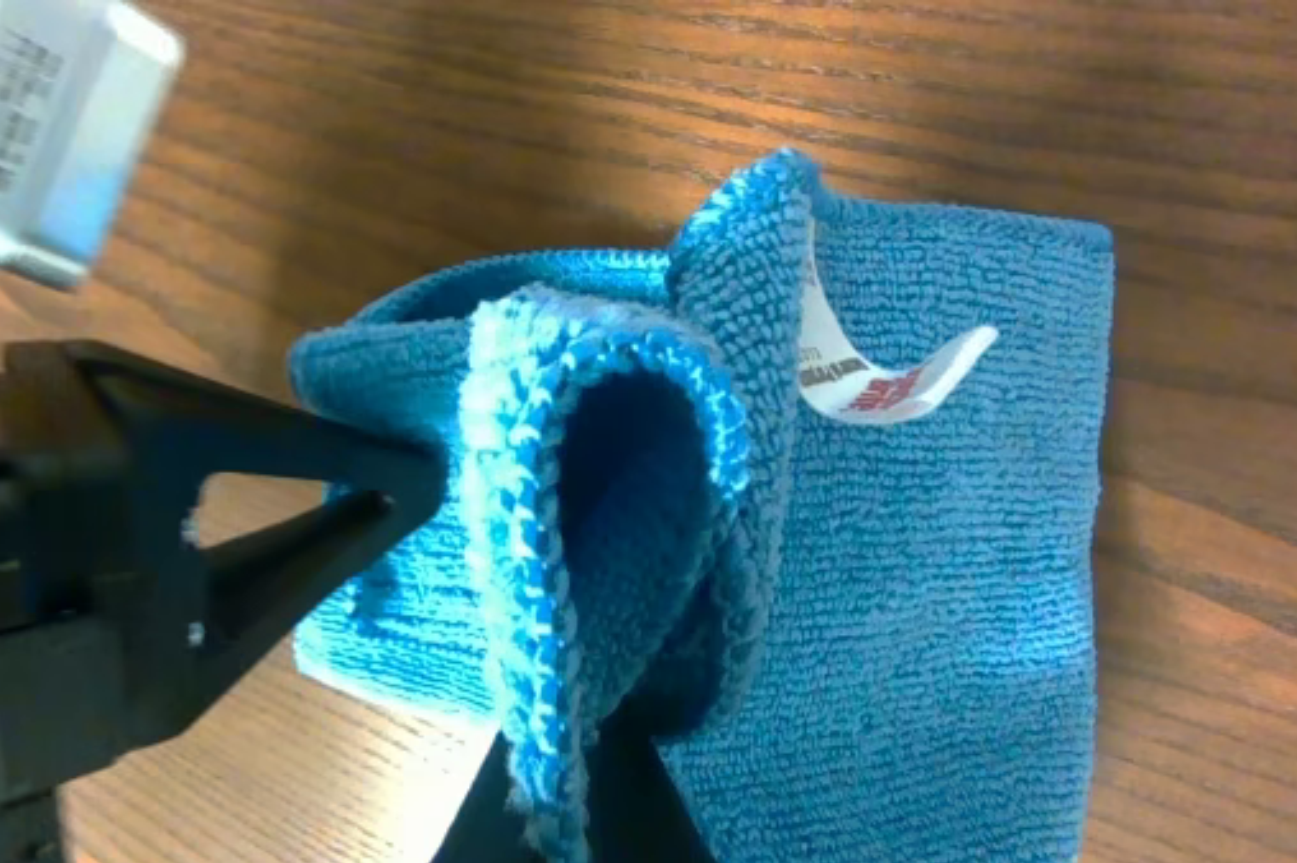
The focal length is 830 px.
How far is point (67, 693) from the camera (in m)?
0.124
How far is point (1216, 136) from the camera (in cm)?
14.7
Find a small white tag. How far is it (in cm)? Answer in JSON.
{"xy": [864, 394], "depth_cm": 14.5}
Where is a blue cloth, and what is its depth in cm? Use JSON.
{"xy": [716, 560], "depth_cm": 8.9}
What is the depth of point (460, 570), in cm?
19.0
